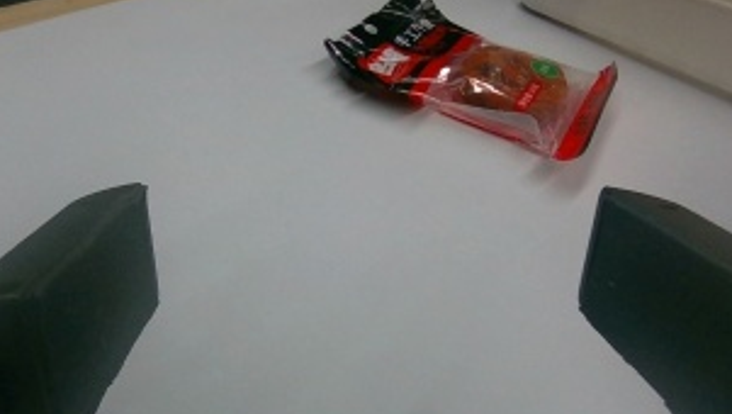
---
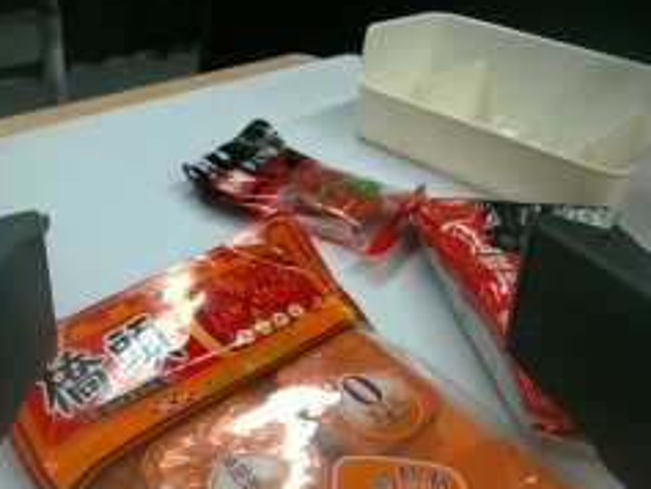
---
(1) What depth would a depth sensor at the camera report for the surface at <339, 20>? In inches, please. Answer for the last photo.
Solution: 59.6 inches
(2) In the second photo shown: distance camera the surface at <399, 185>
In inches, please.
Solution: 19.0 inches
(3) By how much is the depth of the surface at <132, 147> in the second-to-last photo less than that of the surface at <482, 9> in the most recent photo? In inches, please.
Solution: 37.7 inches
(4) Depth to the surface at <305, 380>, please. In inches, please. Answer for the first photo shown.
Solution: 6.8 inches
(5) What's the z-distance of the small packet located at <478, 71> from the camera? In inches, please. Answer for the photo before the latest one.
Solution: 11.8 inches
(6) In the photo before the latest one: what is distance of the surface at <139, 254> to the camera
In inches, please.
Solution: 3.4 inches
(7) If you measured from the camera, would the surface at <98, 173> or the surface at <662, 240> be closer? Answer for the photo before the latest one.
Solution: the surface at <662, 240>
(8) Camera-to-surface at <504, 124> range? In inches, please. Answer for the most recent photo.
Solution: 23.3 inches
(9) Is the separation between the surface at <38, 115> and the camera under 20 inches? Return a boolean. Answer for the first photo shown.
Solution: true
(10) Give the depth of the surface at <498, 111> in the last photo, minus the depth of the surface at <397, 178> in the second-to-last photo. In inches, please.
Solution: 13.1 inches
